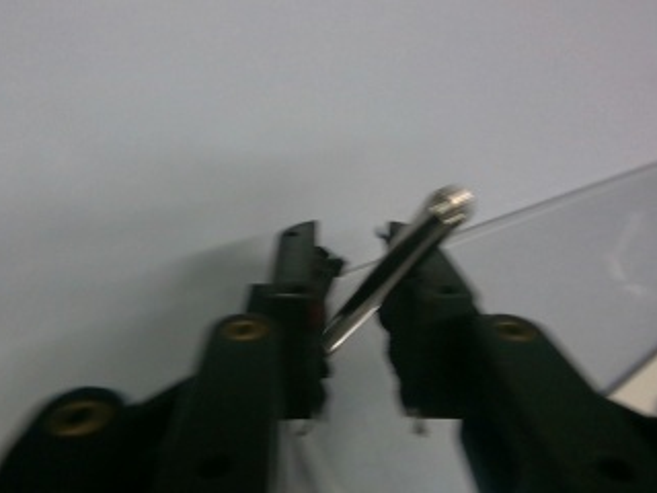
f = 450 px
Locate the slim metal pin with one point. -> x=395, y=270
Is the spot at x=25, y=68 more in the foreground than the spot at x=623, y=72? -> Yes
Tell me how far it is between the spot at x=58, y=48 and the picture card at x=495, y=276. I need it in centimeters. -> Not found
